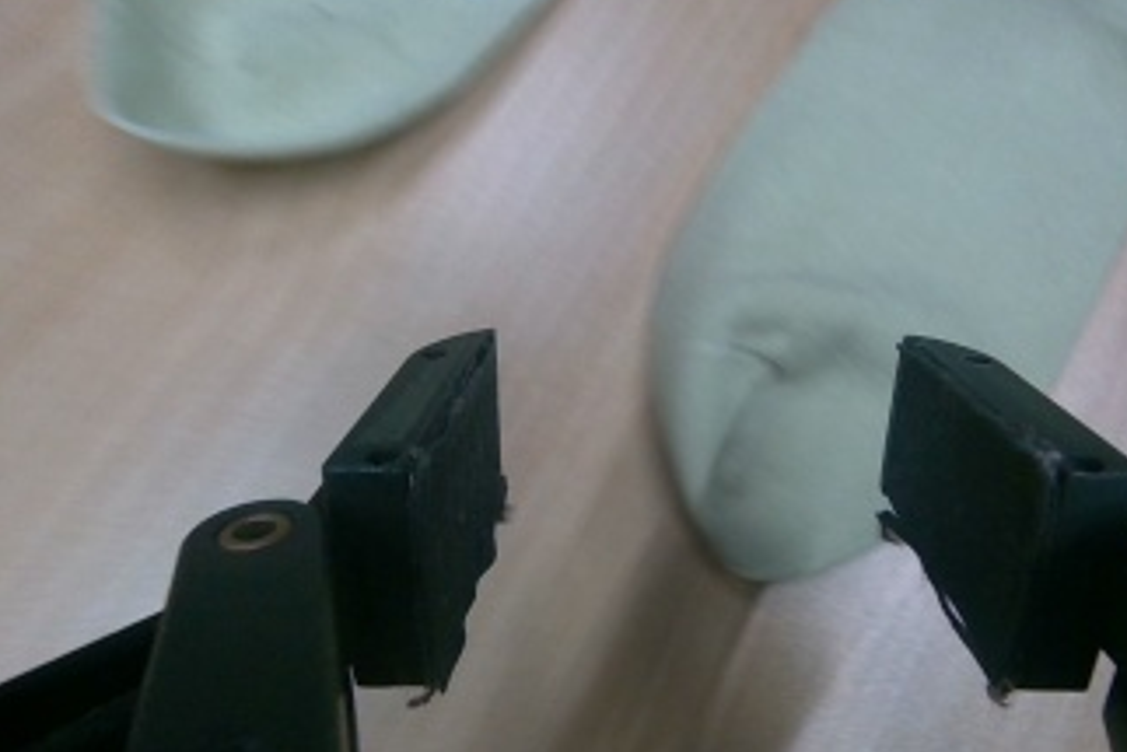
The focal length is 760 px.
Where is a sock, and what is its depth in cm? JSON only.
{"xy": [922, 201], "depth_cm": 15.0}
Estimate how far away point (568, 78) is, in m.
0.160
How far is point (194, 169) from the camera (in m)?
0.153
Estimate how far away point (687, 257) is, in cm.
14.9
